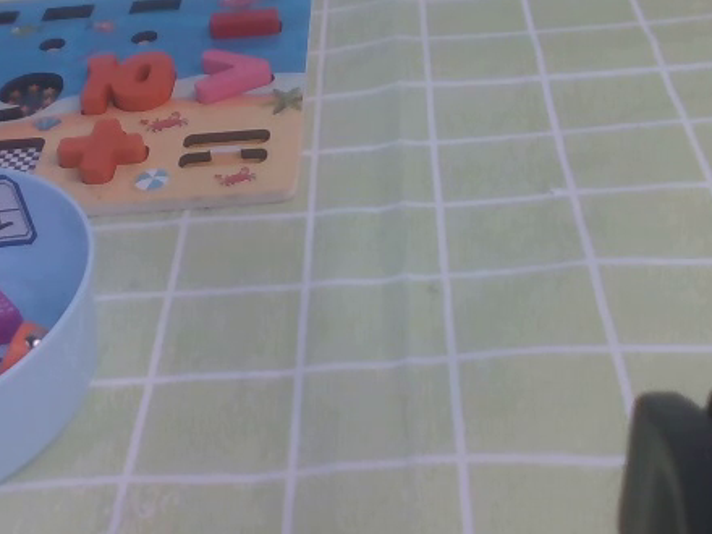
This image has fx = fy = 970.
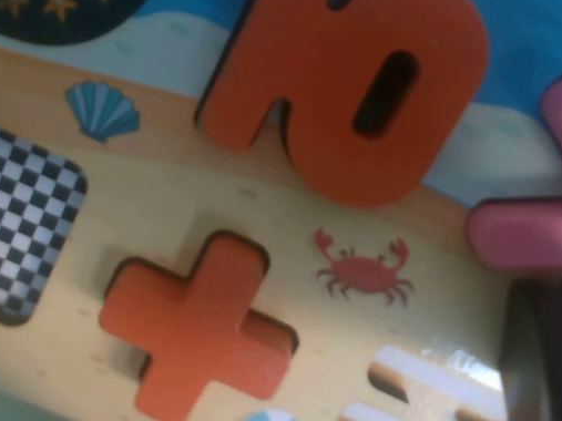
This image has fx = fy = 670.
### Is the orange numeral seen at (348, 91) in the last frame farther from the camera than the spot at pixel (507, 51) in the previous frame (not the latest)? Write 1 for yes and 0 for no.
0

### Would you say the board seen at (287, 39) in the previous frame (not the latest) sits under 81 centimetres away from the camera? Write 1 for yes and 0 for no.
1

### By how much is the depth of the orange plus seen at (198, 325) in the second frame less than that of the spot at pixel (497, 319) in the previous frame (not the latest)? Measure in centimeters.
18.6

